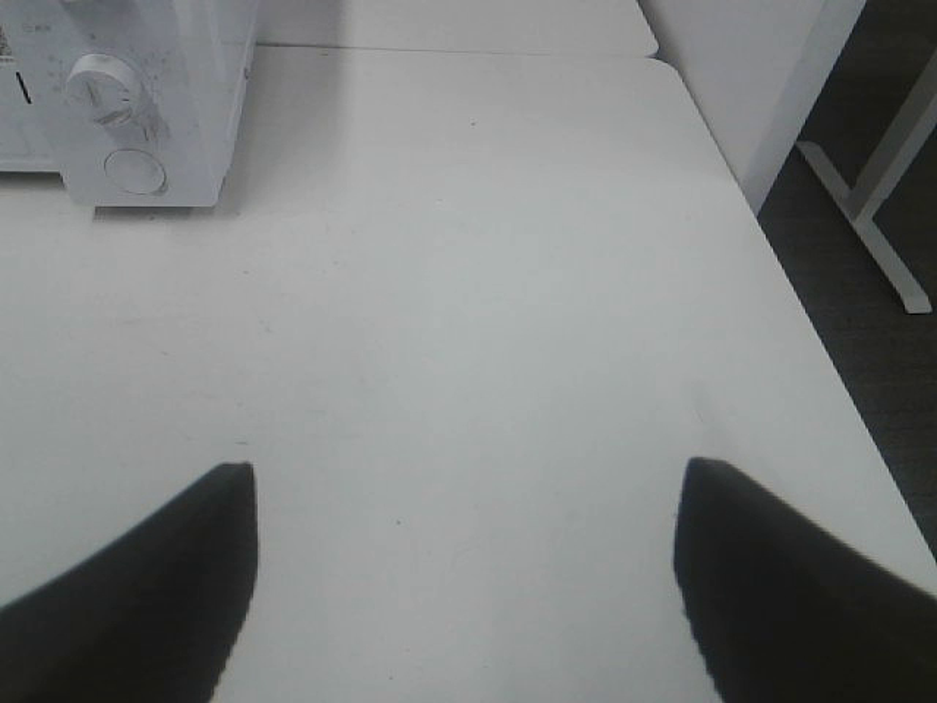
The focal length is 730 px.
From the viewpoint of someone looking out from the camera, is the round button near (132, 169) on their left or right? Left
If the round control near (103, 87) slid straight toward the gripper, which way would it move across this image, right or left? Right
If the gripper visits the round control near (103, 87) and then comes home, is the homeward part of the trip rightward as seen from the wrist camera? Yes
